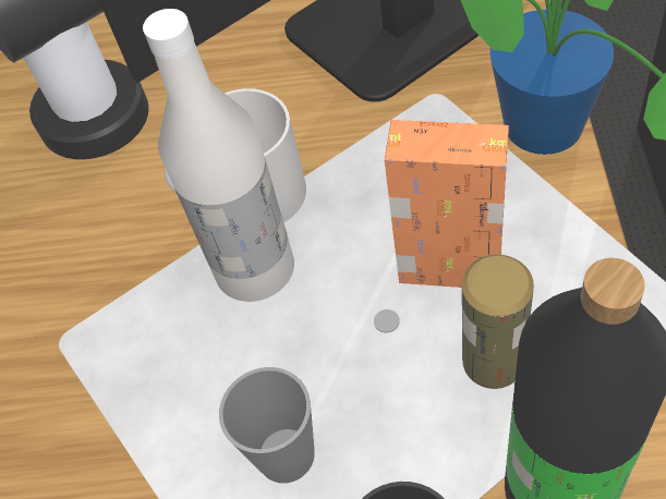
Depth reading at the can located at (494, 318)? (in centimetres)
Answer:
Depth: 65.1 cm.
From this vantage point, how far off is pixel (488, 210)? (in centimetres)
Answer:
70.7 cm from the camera.
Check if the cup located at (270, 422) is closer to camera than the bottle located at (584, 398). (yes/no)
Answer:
no
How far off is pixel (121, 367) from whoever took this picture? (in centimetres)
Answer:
Somewhere near 81.2 cm.
